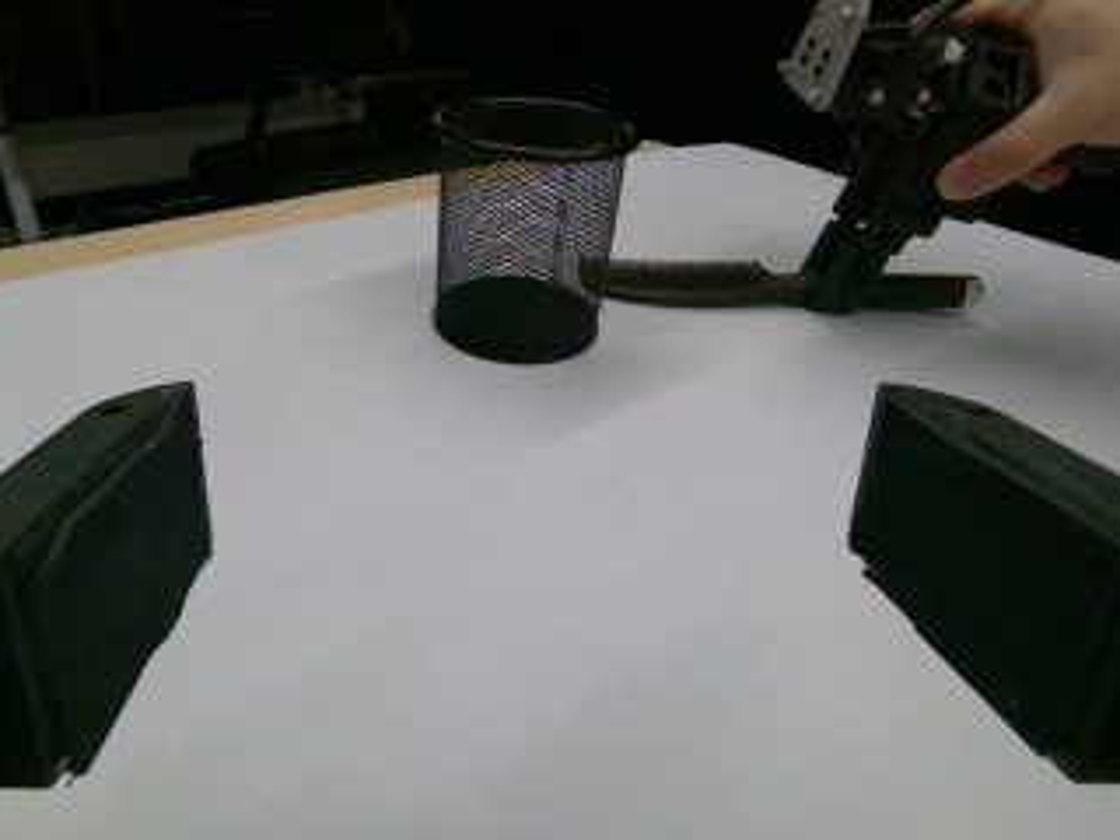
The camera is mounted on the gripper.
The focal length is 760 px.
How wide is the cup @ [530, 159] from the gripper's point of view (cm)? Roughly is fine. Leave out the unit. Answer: 8
